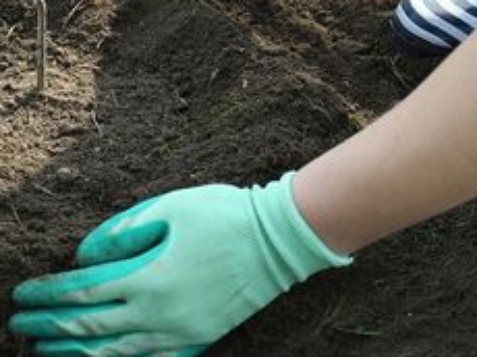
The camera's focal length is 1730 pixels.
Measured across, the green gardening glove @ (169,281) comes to 10.8 cm.
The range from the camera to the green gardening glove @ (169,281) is 117.8 cm.
